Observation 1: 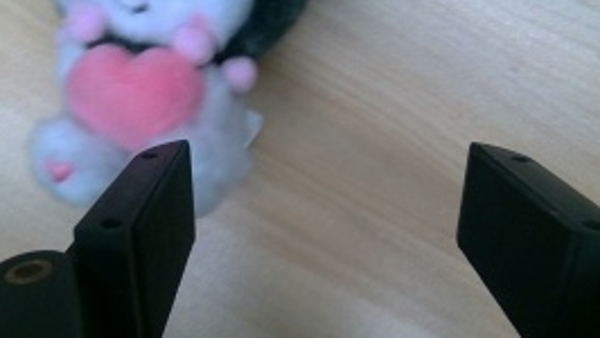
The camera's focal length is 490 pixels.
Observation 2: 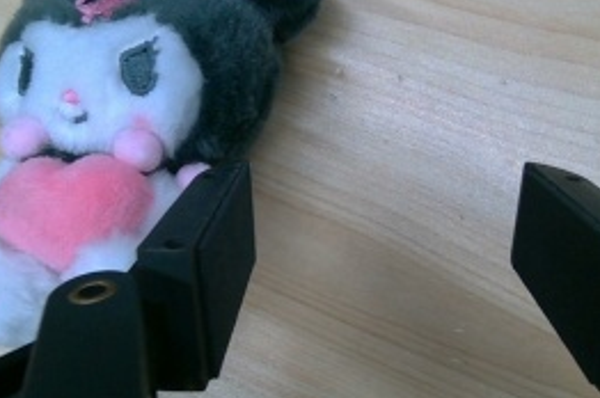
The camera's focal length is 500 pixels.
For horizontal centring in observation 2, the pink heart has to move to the right.
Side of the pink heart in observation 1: left.
